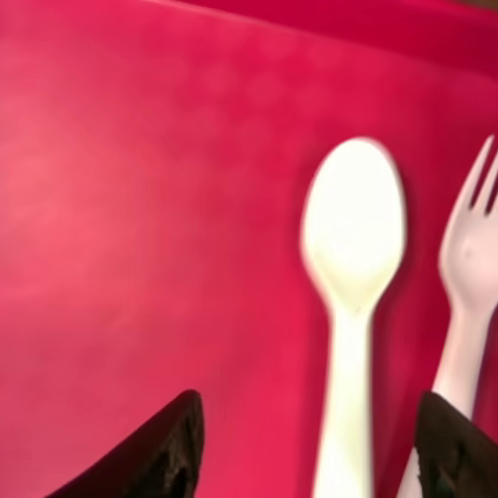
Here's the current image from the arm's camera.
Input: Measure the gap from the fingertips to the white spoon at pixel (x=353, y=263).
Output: approx 6.2 cm
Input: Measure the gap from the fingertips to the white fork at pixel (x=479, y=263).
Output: approx 8.3 cm
